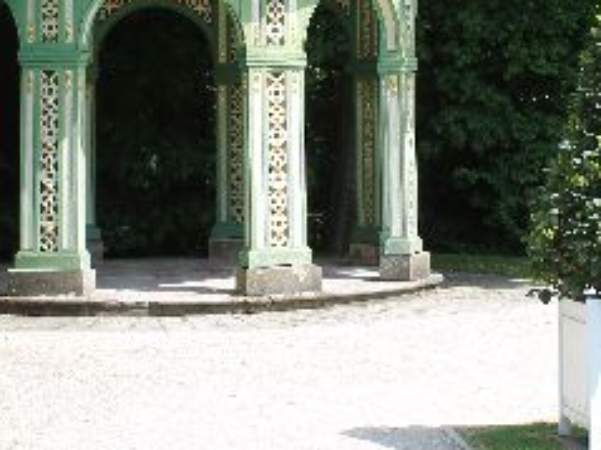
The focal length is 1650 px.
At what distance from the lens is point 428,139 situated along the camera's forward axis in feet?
70.9

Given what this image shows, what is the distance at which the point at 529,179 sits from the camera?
21.2m

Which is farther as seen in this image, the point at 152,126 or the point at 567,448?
the point at 152,126

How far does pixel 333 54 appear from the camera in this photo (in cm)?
2163

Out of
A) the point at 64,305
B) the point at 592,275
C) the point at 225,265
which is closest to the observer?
the point at 592,275

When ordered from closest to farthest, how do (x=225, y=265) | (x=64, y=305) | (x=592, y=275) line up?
(x=592, y=275), (x=64, y=305), (x=225, y=265)

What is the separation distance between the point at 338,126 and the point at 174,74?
2.30 metres

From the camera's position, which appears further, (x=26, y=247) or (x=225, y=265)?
(x=225, y=265)

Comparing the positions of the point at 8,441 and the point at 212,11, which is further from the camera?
the point at 212,11

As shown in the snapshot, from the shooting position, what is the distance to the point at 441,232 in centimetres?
2246

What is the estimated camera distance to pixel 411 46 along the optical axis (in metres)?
16.4

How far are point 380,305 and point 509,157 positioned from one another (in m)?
6.64

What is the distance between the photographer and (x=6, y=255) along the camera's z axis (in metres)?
21.0

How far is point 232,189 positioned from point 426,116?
135 inches

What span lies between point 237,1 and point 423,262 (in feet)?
11.3

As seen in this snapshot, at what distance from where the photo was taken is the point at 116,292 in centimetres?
1525

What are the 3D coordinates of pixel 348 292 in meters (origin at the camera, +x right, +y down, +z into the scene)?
(0.44, 0.63, 15.36)

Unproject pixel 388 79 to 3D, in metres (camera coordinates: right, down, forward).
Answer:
(0.87, -1.45, 16.33)

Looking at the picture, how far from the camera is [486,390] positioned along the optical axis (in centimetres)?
1060

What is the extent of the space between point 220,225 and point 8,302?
192 inches

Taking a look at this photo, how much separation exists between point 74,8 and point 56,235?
2028 mm

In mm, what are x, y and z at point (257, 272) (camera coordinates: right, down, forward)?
(-381, 425, 14860)

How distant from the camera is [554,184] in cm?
865
